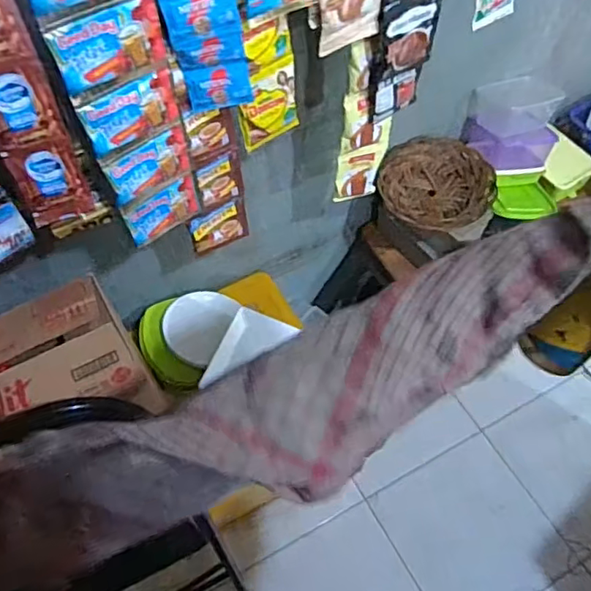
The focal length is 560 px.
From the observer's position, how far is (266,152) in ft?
3.504

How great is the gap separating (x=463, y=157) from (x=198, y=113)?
0.745 meters

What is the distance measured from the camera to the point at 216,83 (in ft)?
2.244

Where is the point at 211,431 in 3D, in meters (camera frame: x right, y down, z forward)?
(-0.057, 0.093, 0.377)

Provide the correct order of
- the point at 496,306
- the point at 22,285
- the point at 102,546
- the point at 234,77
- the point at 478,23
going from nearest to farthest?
the point at 496,306, the point at 102,546, the point at 234,77, the point at 478,23, the point at 22,285

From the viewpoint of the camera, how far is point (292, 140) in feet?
3.567

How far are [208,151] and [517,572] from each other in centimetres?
131.4

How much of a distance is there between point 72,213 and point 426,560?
1.270 meters

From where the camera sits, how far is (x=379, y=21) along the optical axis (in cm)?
74.8

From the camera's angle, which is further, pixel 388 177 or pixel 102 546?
pixel 388 177

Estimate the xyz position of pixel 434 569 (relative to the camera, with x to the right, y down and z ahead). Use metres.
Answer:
(0.358, 0.707, 1.457)

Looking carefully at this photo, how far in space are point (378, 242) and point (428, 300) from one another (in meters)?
1.087

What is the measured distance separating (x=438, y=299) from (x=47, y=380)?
645 mm

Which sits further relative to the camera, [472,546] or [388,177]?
[472,546]

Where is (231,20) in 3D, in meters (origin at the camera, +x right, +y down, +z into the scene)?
(-0.070, -0.298, 0.606)

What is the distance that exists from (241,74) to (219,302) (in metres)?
0.620

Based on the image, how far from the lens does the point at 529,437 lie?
5.126 ft

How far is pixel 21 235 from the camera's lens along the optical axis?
72.8 centimetres

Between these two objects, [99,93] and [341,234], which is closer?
[99,93]

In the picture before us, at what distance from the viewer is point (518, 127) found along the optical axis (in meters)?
1.290

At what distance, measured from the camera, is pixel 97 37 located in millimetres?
559

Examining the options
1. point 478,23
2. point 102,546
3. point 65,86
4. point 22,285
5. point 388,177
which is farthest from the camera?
point 388,177

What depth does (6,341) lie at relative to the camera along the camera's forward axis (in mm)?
844
